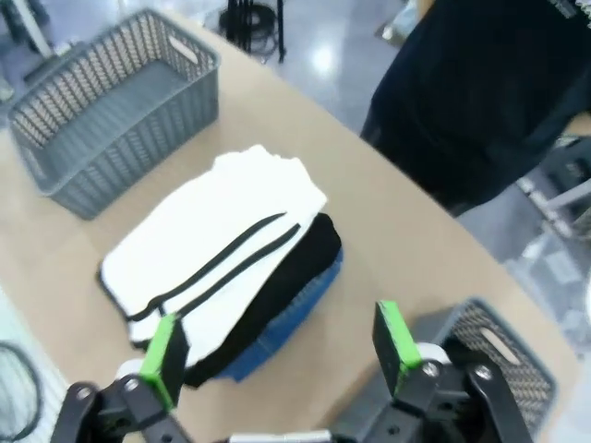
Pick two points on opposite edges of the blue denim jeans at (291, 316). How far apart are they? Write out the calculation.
Real span ~ 19.0 cm
Opposite edges: (233, 377), (340, 267)
Apparent span = sqrt((340 - 233)**2 + (377 - 267)**2) = 153 px
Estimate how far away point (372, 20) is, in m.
1.920
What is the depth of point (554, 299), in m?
1.352
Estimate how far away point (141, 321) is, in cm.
32.2
